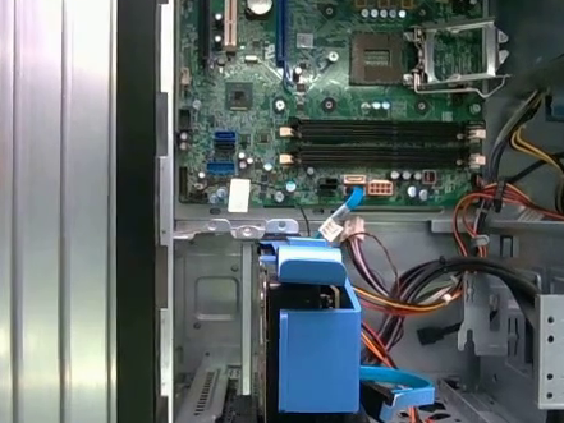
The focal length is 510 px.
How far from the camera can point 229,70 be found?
40.2 centimetres

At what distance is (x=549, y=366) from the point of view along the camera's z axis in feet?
0.867

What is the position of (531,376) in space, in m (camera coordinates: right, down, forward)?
(0.169, 0.112, 0.341)

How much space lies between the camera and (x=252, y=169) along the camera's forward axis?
40.2cm

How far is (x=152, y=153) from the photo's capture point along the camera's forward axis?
24.5cm

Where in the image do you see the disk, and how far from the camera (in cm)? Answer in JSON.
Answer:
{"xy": [316, 339], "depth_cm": 11.8}

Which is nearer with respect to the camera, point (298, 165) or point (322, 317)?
point (322, 317)

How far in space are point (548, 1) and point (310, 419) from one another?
1.074ft

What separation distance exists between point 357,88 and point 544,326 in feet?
0.743

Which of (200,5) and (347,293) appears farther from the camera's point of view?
(200,5)

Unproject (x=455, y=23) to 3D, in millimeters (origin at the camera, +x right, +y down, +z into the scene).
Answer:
(135, -146, 398)

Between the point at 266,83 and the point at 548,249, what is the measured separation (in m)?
0.234

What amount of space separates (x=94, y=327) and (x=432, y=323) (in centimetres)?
28.3

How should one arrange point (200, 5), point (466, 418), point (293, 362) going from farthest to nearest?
point (200, 5)
point (466, 418)
point (293, 362)

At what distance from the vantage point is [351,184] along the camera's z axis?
40.1cm

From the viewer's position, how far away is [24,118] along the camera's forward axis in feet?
1.359

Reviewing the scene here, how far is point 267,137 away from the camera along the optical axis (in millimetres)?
401

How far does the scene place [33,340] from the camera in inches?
16.25
